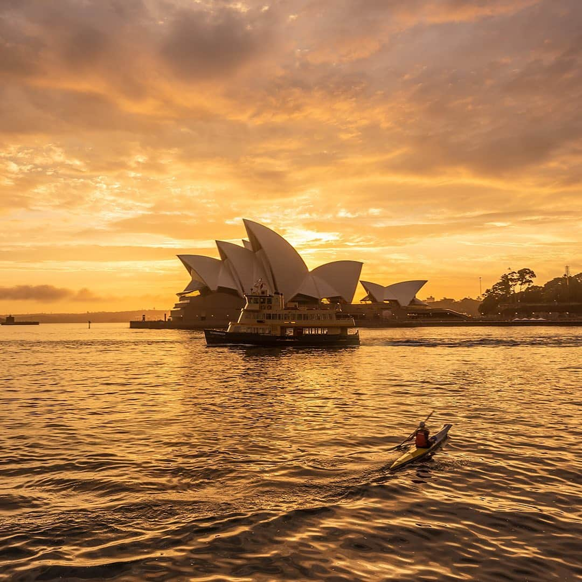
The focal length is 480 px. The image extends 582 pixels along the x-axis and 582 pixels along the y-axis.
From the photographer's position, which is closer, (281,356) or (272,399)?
(272,399)

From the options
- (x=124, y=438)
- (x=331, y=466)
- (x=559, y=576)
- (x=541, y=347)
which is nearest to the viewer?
(x=559, y=576)

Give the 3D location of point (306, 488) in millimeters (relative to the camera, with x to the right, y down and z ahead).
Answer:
(429, 5329, 12883)

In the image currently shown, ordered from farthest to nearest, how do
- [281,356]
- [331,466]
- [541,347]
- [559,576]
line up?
[541,347] → [281,356] → [331,466] → [559,576]

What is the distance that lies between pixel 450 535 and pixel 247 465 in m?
6.79

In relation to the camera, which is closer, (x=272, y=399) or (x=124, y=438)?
(x=124, y=438)

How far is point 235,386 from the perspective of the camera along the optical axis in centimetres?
3294

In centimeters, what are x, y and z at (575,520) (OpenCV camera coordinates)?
(647, 521, 1084)

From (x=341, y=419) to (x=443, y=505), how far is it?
33.7 feet

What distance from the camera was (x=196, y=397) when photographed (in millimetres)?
28938

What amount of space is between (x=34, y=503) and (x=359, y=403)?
17.6 m

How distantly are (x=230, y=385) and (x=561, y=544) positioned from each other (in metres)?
25.9

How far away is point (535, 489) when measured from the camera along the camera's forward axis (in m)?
12.9

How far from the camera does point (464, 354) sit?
59.8m

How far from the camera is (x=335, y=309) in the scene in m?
70.4

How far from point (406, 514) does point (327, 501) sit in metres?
1.97

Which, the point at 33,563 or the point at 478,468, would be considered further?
the point at 478,468

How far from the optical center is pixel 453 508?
38.0 feet

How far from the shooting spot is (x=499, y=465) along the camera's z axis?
49.2ft

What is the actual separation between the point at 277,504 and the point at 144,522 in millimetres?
3133

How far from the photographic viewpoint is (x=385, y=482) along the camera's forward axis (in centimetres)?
1359

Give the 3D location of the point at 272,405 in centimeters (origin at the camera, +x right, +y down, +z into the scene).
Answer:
(-101, 622, 2595)

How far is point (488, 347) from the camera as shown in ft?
226
